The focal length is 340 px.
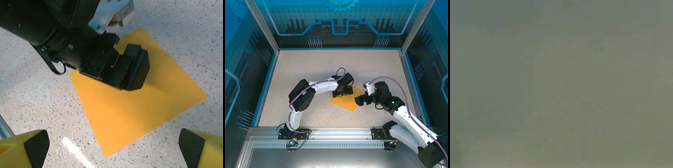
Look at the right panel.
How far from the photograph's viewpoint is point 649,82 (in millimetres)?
89

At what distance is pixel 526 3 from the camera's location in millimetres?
84

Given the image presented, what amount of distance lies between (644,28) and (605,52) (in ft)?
0.039

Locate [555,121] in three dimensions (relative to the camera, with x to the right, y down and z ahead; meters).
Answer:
(-0.001, 0.010, 0.092)

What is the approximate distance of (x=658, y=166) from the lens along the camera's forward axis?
0.096 meters

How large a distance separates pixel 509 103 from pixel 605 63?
2.7 cm

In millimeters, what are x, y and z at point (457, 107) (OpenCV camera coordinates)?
(-26, 6, 91)

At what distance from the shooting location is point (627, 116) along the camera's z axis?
0.092 metres

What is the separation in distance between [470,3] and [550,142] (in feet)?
0.132

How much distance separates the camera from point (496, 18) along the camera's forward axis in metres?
0.085

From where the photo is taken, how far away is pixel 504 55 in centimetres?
8.7

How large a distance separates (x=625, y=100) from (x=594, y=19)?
0.023 m

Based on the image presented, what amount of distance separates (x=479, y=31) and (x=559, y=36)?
1.9cm

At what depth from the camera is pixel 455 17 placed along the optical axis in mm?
85

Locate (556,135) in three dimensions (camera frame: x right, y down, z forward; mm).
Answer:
(-1, 14, 93)

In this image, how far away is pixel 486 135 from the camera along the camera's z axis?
0.306ft

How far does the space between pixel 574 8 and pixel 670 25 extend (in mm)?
25

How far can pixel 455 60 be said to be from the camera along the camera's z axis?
88mm
